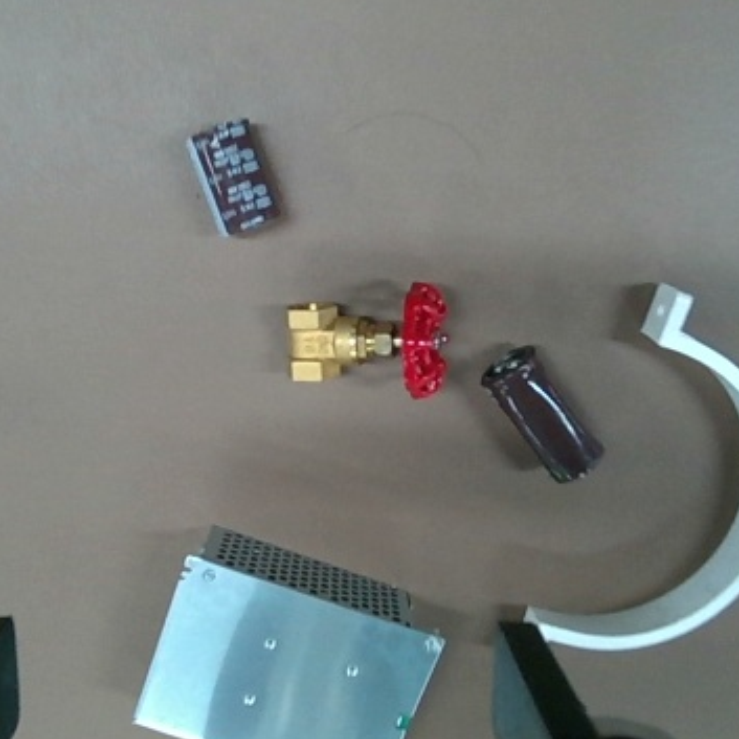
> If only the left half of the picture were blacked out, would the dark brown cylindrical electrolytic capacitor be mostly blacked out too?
no
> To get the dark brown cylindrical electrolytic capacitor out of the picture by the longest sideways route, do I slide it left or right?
left
